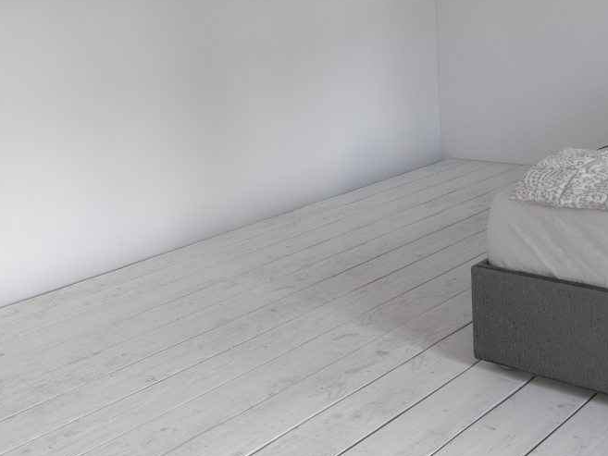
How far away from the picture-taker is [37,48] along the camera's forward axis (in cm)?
321

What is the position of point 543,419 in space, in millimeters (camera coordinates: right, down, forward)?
(606, 483, 2127)

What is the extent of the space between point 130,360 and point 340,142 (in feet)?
7.60

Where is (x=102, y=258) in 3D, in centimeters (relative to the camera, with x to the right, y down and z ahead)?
(-88, 13, 358)

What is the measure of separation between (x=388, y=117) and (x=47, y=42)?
228cm

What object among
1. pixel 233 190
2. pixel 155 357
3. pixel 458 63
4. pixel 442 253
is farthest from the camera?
pixel 458 63

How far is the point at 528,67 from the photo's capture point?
15.8 ft

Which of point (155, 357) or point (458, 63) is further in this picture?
point (458, 63)

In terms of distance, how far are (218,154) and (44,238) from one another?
990 millimetres

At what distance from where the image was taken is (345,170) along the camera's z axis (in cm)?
470

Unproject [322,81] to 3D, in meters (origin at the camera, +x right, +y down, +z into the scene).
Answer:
(0.10, -0.80, 4.45)

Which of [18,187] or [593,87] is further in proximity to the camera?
[593,87]

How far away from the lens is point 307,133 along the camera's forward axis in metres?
4.42

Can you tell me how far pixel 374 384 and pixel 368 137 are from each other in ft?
8.65

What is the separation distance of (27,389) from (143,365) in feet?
1.16

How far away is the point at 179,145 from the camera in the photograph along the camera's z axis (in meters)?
3.80

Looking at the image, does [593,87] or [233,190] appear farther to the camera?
[593,87]

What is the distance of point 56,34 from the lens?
326 centimetres

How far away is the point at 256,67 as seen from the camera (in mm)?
4086

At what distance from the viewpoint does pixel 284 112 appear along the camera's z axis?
4272 mm

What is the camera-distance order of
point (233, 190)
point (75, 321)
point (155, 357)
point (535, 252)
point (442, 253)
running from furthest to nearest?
1. point (233, 190)
2. point (442, 253)
3. point (75, 321)
4. point (155, 357)
5. point (535, 252)

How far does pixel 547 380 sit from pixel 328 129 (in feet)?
8.14

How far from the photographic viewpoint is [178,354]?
265 cm
